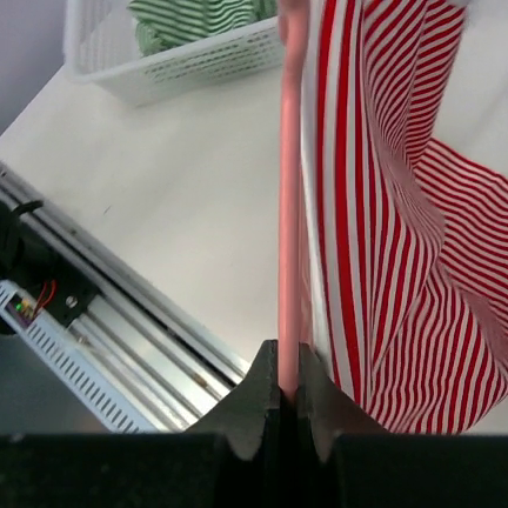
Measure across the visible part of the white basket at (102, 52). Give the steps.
True size ≈ 27.5 cm
Edges: (64, 44), (266, 68)
Size in the image = sqrt((266 - 64)^2 + (68 - 44)^2) = 203 px
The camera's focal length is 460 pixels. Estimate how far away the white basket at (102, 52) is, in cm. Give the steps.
Depth = focal length * true size / size in the image = 460 * 27.5 / 203 = 62.3 cm
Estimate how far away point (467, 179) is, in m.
0.528
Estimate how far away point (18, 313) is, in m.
0.633
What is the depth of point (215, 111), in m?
0.657
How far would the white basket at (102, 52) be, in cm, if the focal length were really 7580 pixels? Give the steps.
Depth = focal length * true size / size in the image = 7580 * 27.5 / 203 = 1026.8 cm
